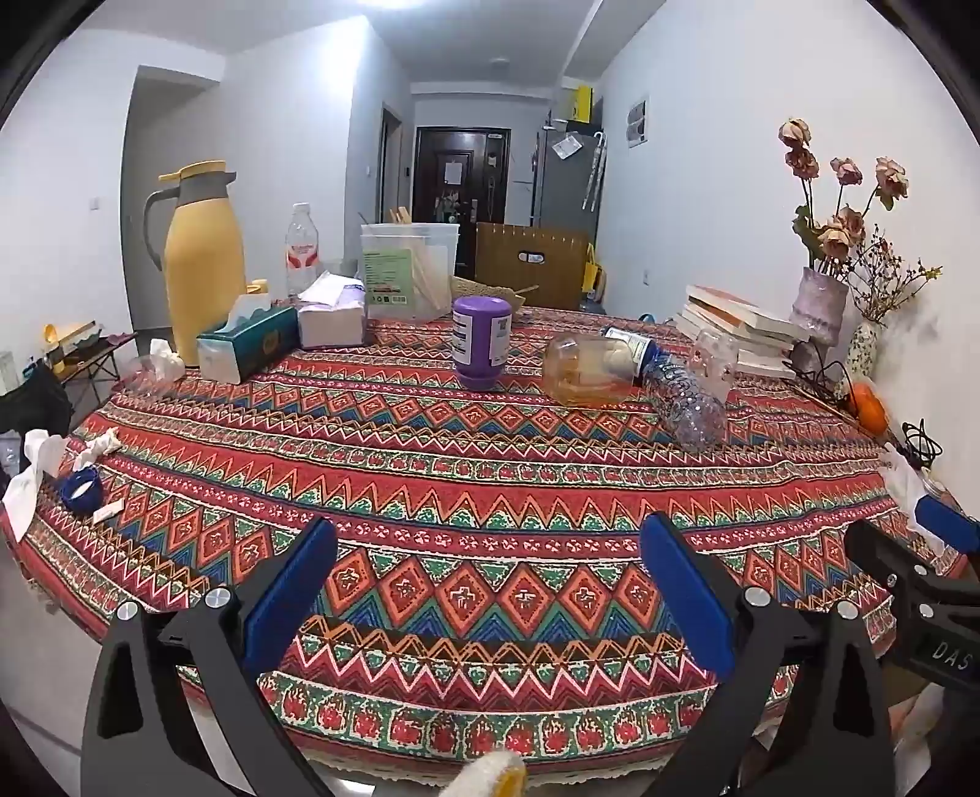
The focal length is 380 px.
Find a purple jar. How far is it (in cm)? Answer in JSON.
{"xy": [481, 319], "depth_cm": 37.6}
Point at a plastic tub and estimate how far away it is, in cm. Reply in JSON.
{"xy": [410, 261], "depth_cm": 57.9}
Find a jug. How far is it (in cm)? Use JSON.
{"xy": [202, 266], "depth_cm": 38.6}
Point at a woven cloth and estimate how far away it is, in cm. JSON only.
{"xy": [488, 607], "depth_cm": 19.4}
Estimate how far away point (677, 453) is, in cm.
34.1
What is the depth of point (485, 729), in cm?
12.9
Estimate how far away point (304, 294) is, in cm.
49.8
